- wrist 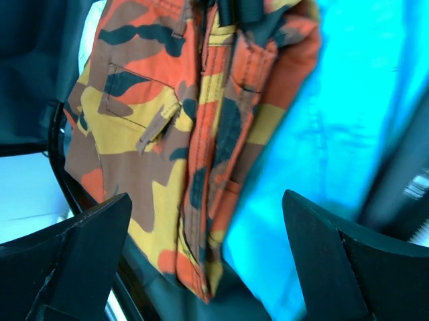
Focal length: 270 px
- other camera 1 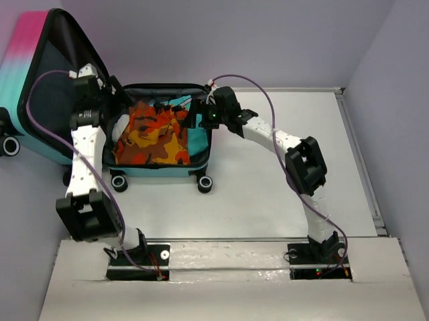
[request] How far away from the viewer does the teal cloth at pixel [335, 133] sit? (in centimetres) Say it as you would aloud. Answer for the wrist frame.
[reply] Sixteen centimetres.
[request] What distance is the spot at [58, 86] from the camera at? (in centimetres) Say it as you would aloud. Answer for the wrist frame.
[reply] Thirty-nine centimetres.
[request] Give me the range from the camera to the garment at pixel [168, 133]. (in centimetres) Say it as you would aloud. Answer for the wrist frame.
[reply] Twenty-two centimetres.
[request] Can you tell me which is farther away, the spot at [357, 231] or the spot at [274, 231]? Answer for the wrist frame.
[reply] The spot at [274, 231].
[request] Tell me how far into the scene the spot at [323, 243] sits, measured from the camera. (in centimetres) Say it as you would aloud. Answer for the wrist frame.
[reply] Nine centimetres.
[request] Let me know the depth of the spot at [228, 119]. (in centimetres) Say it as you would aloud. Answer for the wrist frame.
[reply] Eighteen centimetres.
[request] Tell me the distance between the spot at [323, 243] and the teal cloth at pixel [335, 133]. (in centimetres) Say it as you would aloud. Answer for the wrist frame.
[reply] Nine centimetres.
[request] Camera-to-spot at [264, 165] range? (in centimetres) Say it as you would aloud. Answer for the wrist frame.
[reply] Nineteen centimetres.
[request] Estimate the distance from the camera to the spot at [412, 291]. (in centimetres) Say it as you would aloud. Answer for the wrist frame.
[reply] Five centimetres.
